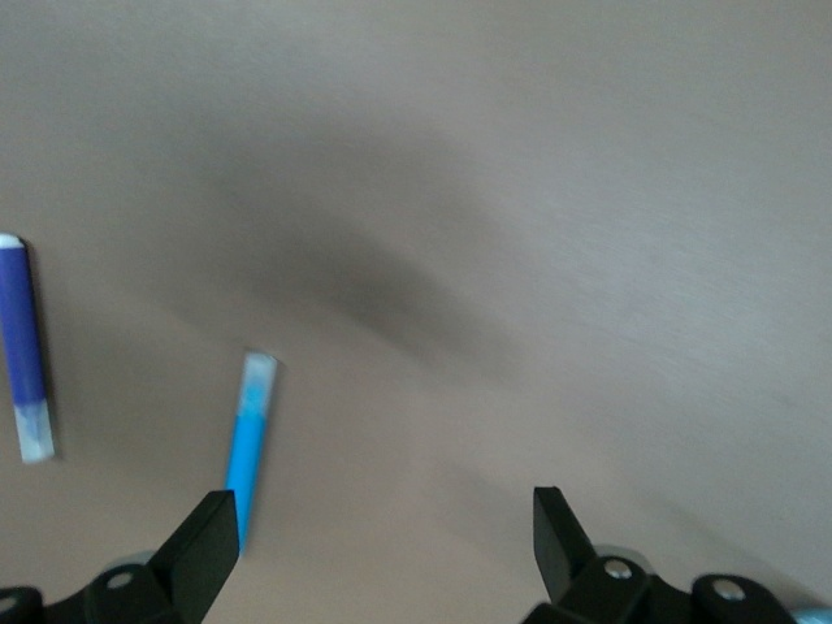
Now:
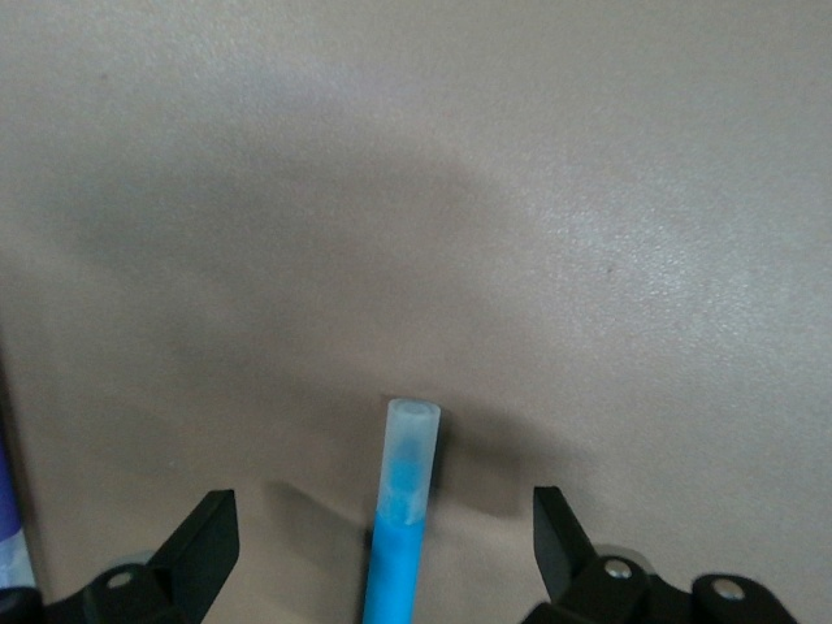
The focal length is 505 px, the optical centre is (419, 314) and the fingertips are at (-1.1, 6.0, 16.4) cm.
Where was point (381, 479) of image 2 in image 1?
[241, 394]
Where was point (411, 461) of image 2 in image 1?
[253, 385]
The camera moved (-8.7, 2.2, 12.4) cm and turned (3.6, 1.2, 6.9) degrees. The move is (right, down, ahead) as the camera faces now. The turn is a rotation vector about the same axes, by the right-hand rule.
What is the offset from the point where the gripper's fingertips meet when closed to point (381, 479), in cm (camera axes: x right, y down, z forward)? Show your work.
Same point in image 1: (241, 394)
Lens distortion: small
Corrected for the turn = (241, 394) rotated by (-3.6, -1.2, -6.9) degrees = (240, 450)
Shift in x = 240 - 381 = -141 px
Pixels from centre = 240 - 419 = -179 px
Depth = (focal length * move right - pixels from centre * move ahead) / shift = (505 * (-8.7) - (-179) * 12.4) / (-141) = (-4393.5 - (-2219.6)) / (-141) = -2173.9 / (-141) = 15.4 cm
Right of the camera = (x - centre x) * depth / focal length = (381 - 419) * 15.4 / 505 = -1.2 cm
Down from the camera = (y - centre y) * depth / focal length = (479 - 314) * 15.4 / 505 = 5.0 cm
Offset = (right, down, depth) - fingertips = (-1.2, 5.0, 15.4) - (-1.1, 6.0, 16.4) = (-0.1, -1.0, -1.0) cm
Between the fingers? maybe
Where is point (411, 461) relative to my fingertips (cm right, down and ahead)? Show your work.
Same point in image 1: (253, 385)
Lens distortion: small
Corrected for the turn = (253, 385) rotated by (-3.6, -1.2, -6.9) degrees = (251, 439)
Shift in x = 251 - 411 = -160 px
Pixels from centre = 251 - 419 = -168 px
Depth = (focal length * move right - pixels from centre * move ahead) / shift = (505 * (-8.7) - (-168) * 12.4) / (-160) = (-4393.5 - (-2083.2)) / (-160) = -2310.3 / (-160) = 14.4 cm
Right of the camera = (x - centre x) * depth / focal length = (411 - 419) * 14.4 / 505 = -0.2 cm
Down from the camera = (y - centre y) * depth / focal length = (461 - 314) * 14.4 / 505 = 4.2 cm
Offset = (right, down, depth) - fingertips = (-0.2, 4.2, 14.4) - (-1.1, 6.0, 16.4) = (0.9, -1.8, -2.0) cm
Between the fingers? no
